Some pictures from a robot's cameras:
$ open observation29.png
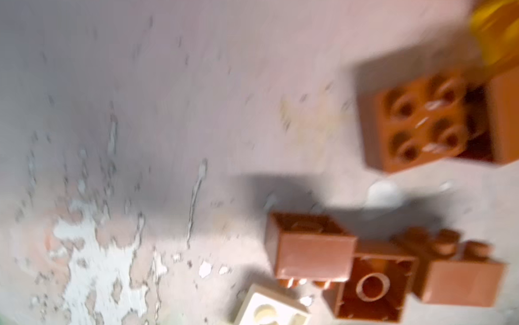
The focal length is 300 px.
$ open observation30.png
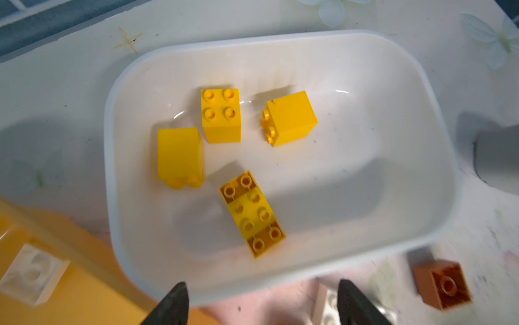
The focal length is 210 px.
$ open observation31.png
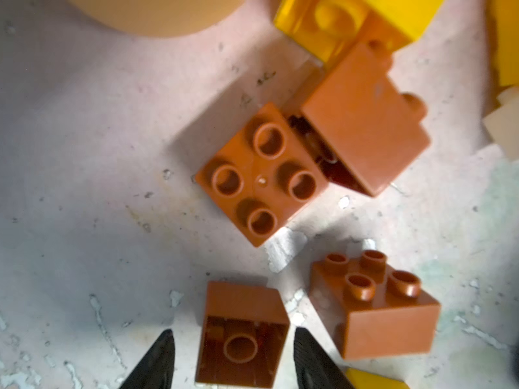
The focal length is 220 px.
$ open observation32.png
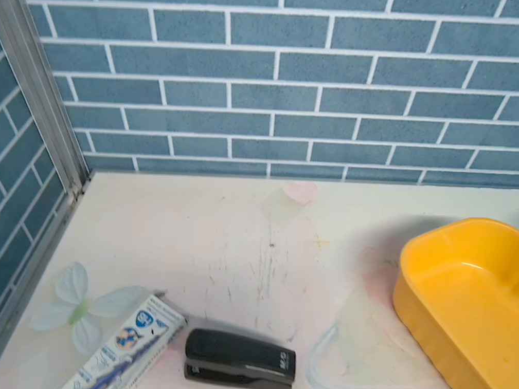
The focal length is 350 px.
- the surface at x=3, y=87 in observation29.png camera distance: 13 centimeters.
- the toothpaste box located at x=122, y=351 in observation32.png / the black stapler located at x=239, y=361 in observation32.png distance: 12 centimeters.
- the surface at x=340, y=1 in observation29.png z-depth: 14 centimeters.
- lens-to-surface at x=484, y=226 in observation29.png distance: 16 centimeters.
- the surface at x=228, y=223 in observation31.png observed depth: 9 centimeters.
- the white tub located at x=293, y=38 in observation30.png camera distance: 17 centimeters.
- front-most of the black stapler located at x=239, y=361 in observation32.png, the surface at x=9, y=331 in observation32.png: The black stapler located at x=239, y=361 in observation32.png.
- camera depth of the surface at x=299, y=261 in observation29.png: 12 centimeters.
